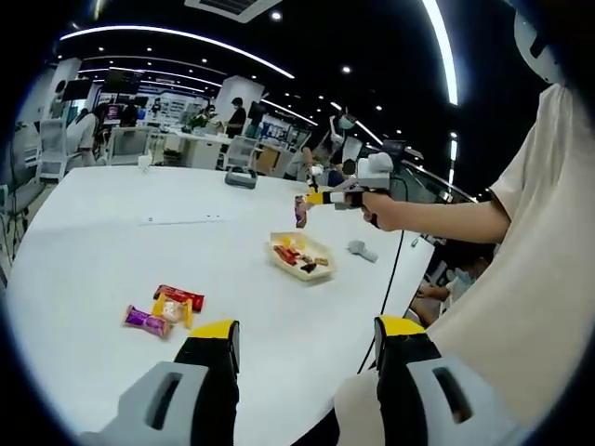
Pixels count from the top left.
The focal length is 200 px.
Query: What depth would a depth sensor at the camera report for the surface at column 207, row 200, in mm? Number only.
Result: 688
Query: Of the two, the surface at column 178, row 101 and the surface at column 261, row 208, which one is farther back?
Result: surface at column 178, row 101
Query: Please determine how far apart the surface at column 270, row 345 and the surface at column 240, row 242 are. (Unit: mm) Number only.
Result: 312
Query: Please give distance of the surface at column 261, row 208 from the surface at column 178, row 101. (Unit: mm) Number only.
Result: 5905
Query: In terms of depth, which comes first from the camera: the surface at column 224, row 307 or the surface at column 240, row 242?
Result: surface at column 224, row 307
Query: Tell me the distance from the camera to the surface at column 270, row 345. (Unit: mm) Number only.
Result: 289
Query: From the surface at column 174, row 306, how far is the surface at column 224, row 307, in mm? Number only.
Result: 98
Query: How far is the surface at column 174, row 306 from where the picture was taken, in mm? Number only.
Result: 251
